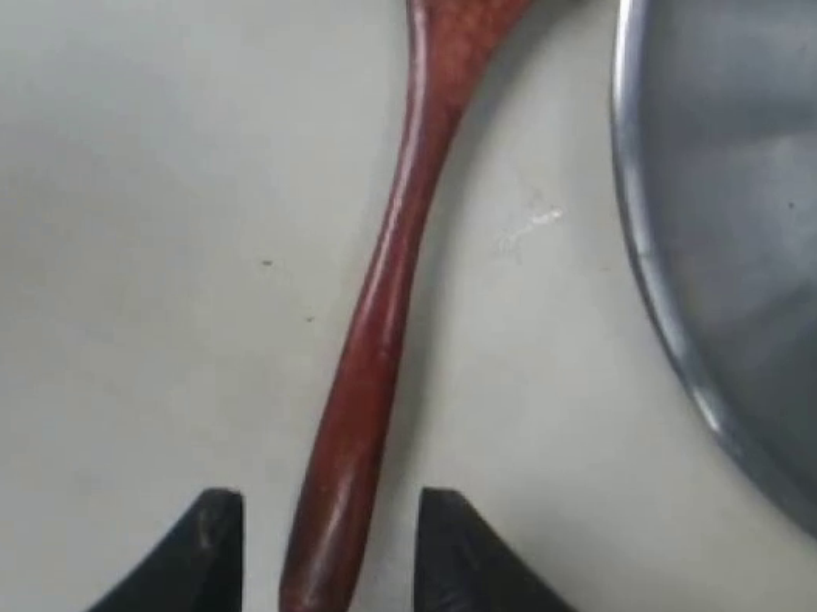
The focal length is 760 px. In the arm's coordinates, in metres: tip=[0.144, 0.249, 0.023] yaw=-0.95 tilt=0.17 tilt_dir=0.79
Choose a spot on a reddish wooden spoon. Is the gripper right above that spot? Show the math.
Reddish wooden spoon: pixel (374, 349)
Spot straight below the gripper: (336, 486)
Offset right in the image ≈ 0.006 m
Offset up in the image ≈ 0.026 m
Image right, in the arm's axes = (cos(yaw), sin(yaw)) = (cos(-0.95), sin(-0.95)) = (0.582, -0.813)
Image up, in the arm's axes = (-sin(yaw), cos(yaw)) = (0.813, 0.582)
Move = offset right × image right + offset up × image up = 0.006 × (0.582, -0.813) + 0.026 × (0.813, 0.582) = (0.025, 0.010) m
Goal = tip + move = (0.144, 0.249) + (0.025, 0.010) = (0.169, 0.259) m
Length of the move = √(0.025² + 0.010²) = 0.027 m
Lined up (within 0.02 m)? 0.027 ≥ 0.02, so no
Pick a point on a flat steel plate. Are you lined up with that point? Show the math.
Flat steel plate: pixel (751, 203)
Spot straight below the gripper: (336, 486)
Offset right in the image ≈ 0.075 m
Offset up in the image ≈ 0.053 m
Image right, in the arm's axes = (cos(yaw), sin(yaw)) = (cos(-0.95), sin(-0.95)) = (0.582, -0.813)
Image up, in the arm's axes = (-sin(yaw), cos(yaw)) = (0.813, 0.582)
Move = offset right × image right + offset up × image up = 0.075 × (0.582, -0.813) + 0.053 × (0.813, 0.582) = (0.087, -0.030) m
Goal = tip + move = (0.144, 0.249) + (0.087, -0.030) = (0.231, 0.219) m
Length of the move = √(0.087² + (-0.030)²) = 0.092 m
Lined up (within 0.02 m)? 0.092 ≥ 0.02, so no
